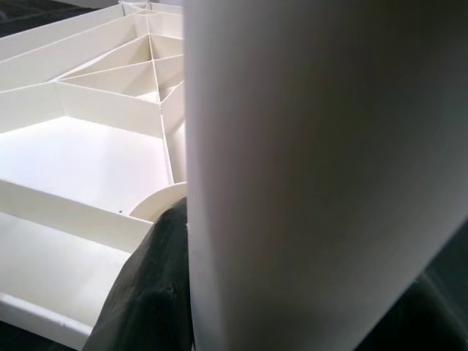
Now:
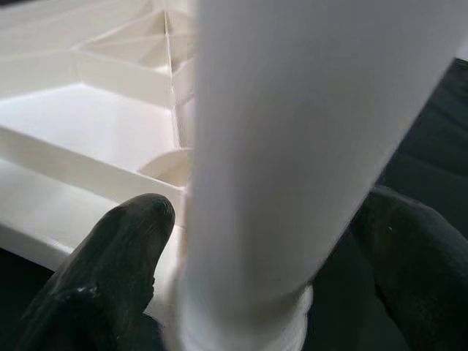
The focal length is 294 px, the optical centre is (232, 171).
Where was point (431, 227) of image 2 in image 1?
on the gripper
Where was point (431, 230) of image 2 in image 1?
on the gripper
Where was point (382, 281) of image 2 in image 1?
on the gripper
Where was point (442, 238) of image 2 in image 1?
on the gripper
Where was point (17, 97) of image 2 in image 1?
out of view
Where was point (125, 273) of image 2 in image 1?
on the gripper
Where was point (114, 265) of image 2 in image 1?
on the gripper
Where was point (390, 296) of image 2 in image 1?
on the gripper
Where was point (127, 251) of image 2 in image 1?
on the gripper
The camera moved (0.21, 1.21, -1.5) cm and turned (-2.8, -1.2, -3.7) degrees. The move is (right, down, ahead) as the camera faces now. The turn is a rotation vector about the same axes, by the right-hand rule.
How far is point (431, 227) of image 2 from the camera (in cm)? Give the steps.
In image 1: it moves with the camera, so can't triangulate
Estimated depth ≈ 6.7 cm
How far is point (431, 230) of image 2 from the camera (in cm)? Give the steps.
In image 1: it moves with the camera, so can't triangulate
Estimated depth ≈ 6.6 cm
